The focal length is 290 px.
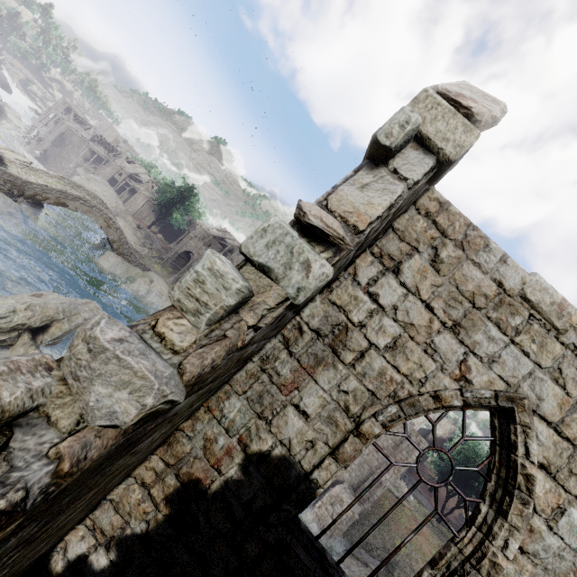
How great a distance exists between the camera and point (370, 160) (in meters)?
2.28

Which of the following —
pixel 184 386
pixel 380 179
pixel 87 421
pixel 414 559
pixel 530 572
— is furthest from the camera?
pixel 414 559

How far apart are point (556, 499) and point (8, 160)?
40.1 metres

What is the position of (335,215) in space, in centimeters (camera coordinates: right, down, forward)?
(34, -53, 209)

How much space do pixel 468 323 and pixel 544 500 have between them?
83.7 inches

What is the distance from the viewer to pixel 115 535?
3.57m

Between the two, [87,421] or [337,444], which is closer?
[87,421]

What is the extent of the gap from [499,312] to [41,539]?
468cm

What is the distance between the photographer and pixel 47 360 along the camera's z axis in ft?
3.84

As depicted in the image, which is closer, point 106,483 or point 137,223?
point 106,483

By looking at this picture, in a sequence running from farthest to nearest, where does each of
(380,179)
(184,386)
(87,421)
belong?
(380,179), (184,386), (87,421)

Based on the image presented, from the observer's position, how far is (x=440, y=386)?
3.51 m

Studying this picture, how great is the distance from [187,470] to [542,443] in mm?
4243

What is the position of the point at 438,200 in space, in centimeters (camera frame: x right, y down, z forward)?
(196, -115, 377)

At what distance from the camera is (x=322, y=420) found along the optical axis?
3.56 m

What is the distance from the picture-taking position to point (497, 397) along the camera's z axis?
3.41 metres

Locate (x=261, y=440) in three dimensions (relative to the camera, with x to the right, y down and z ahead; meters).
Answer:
(-0.33, 1.89, 3.58)

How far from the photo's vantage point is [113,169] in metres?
68.6

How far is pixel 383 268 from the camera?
12.2 ft

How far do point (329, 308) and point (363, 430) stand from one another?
1511 mm

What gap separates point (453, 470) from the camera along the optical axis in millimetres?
3572

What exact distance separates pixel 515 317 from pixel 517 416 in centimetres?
117
